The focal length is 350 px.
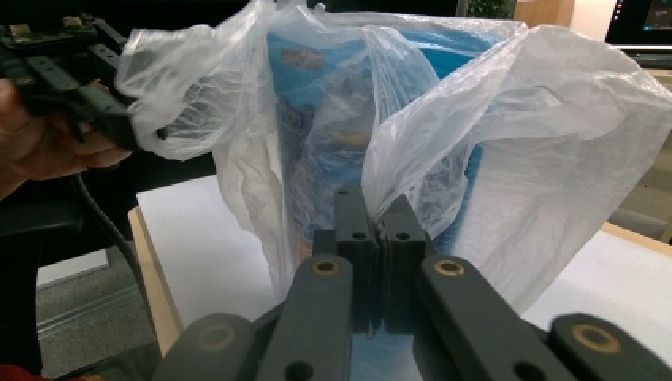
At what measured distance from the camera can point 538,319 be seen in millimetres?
326

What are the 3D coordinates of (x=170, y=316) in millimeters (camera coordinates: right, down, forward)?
(-172, 132, 357)

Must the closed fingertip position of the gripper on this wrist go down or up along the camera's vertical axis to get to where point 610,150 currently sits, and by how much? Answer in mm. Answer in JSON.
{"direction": "up", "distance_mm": 25}

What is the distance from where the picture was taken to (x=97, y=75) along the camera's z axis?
224 mm

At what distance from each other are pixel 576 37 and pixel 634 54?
71.11 inches

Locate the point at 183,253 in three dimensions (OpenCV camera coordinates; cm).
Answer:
(-19.3, 8.0, 43.6)

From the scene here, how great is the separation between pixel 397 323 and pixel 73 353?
4.833 ft

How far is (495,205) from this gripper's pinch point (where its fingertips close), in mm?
98

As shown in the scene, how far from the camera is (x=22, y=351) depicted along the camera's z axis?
455mm

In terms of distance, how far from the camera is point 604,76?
14.7cm

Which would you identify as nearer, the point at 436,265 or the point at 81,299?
the point at 436,265

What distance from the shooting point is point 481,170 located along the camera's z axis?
0.172m

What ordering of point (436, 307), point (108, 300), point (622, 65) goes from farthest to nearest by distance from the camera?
point (108, 300) > point (622, 65) > point (436, 307)

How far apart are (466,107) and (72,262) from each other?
5.858 feet

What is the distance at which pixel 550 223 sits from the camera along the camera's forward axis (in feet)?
0.587

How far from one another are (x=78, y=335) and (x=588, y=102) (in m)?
1.560

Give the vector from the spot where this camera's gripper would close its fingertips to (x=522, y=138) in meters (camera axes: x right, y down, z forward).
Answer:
(0.081, -0.031, 0.052)

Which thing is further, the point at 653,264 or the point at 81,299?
the point at 81,299

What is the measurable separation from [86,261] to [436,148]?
176.4cm

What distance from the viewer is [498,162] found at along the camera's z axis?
0.561ft

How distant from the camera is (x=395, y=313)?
0.082m

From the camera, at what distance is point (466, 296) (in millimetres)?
63

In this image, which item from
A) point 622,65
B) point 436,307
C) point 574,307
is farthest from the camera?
point 574,307

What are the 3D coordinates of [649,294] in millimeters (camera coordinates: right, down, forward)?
(322, 107, 352)

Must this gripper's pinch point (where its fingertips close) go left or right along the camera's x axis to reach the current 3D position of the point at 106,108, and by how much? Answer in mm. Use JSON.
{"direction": "left", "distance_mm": 137}
